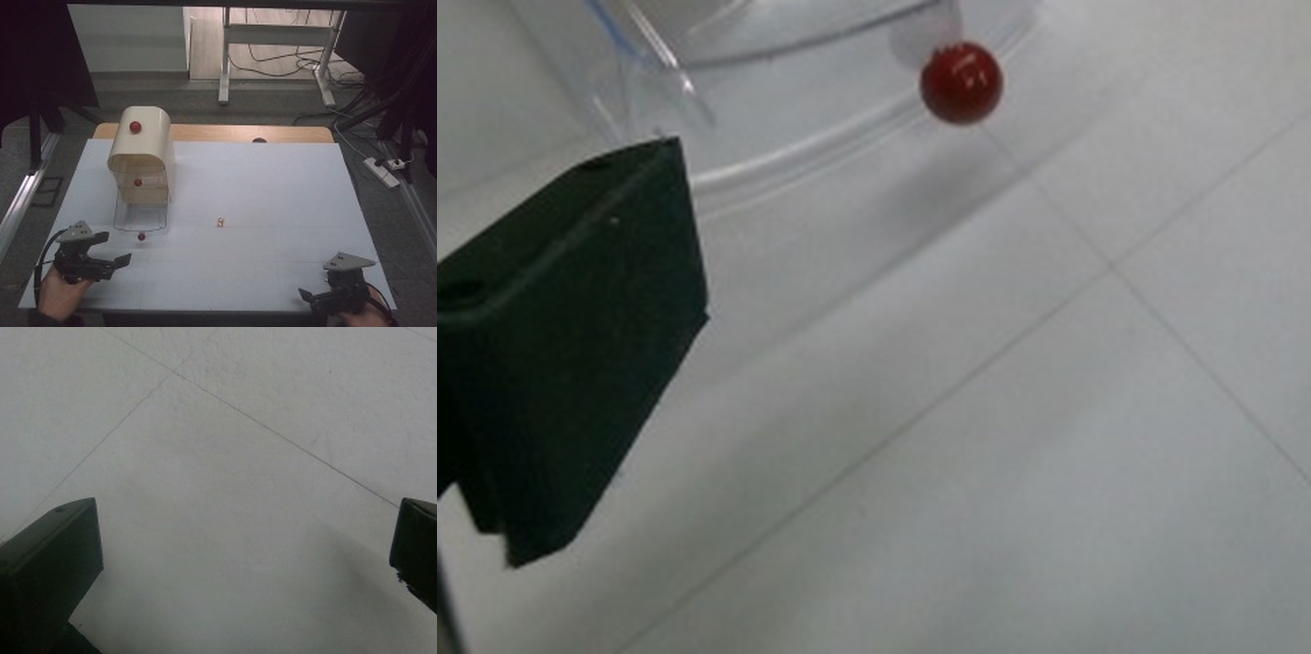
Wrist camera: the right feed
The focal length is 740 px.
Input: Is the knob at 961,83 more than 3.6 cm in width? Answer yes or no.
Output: No.
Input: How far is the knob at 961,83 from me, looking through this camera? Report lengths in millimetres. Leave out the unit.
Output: 149
